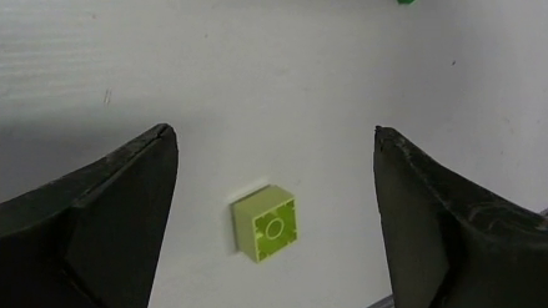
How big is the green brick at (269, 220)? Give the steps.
Actual size ≈ 3.8 cm
Edge pixels: (236, 238), (293, 208)
Size in the image = √((293 − 236)² + (238 − 208)²) = 64 px
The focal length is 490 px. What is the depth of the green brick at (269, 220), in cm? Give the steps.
Depth = focal length × actual size ÷ size in the image = 490 × 3.8 ÷ 64 = 29.1 cm
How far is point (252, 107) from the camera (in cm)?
28.4
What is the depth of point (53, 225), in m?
0.075
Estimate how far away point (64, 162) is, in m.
0.220
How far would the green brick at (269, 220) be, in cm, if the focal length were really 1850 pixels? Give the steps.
Depth = focal length × actual size ÷ size in the image = 1850 × 3.8 ÷ 64 = 109.8 cm
